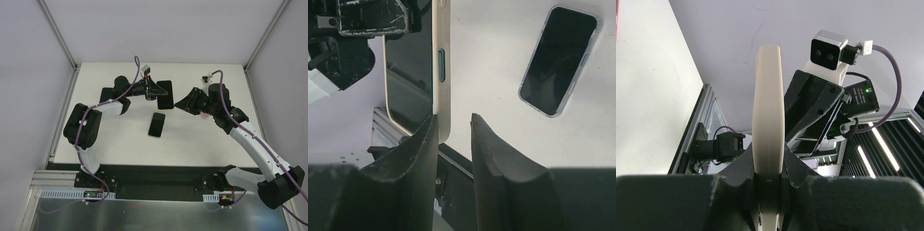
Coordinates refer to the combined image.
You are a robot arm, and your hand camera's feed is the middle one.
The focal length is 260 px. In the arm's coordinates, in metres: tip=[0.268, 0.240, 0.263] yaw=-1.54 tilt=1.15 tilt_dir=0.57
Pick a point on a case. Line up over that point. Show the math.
Case: pixel (441, 26)
Where the gripper would land: (612, 104)
Gap right in the picture ≈ -0.001 m
Gap up in the picture ≈ 0.053 m
Picture right, in the arm's axes = (cos(yaw), sin(yaw)) = (cos(-1.54), sin(-1.54)) = (0.031, -1.000)
Picture up, in the arm's axes = (-sin(yaw), cos(yaw)) = (1.000, 0.031)
Move = gap right * picture right + gap up * picture up = -0.001 * (0.031, -1.000) + 0.053 * (1.000, 0.031) = (0.053, 0.003) m
Target = tip + move = (0.268, 0.240) + (0.053, 0.003) = (0.321, 0.243) m
Length of the move = sqrt(0.053^2 + 0.003^2) = 0.053 m
Lined up before moving (within 0.02 m)? 0.053 >= 0.02, so no
